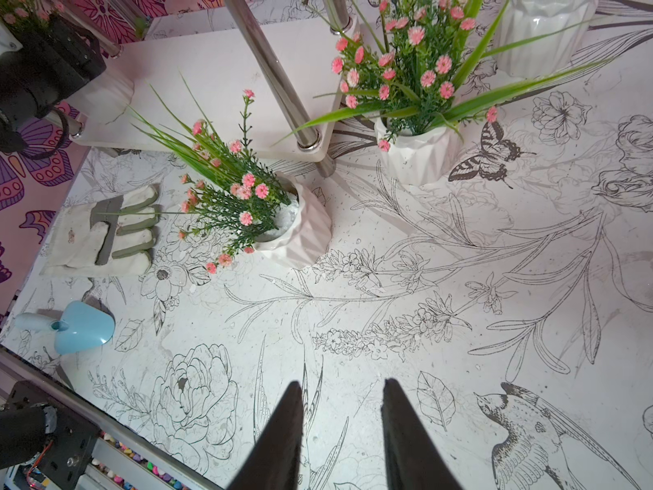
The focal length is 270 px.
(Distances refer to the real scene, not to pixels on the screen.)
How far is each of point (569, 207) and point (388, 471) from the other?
30.8 cm

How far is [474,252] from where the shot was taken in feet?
0.942

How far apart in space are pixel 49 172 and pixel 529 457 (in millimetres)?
925

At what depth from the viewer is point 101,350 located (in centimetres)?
43.7

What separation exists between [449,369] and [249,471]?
0.842 feet

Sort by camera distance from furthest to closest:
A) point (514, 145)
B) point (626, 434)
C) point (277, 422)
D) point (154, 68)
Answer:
point (154, 68) > point (514, 145) > point (626, 434) > point (277, 422)

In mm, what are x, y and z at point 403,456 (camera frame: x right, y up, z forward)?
(19, -47, 66)

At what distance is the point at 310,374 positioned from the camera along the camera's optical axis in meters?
0.315

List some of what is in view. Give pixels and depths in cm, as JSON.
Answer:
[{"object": "cloth glove", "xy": [100, 234], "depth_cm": 49.9}, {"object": "smooth pale-blue scoop", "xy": [84, 326], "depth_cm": 43.4}, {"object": "table", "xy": [507, 297], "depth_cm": 26.6}]

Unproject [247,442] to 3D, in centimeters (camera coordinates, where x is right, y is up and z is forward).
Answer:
(-8.8, -20.9, 32.1)

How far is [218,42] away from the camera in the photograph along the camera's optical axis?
17.28 inches

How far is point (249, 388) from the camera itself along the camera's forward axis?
1.105 ft

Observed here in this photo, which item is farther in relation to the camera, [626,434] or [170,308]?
[170,308]

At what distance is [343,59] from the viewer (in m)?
0.207

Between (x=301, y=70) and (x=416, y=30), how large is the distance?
0.731ft

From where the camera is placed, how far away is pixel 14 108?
318 mm

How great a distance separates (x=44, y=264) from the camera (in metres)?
0.532

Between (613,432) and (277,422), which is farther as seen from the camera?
(613,432)
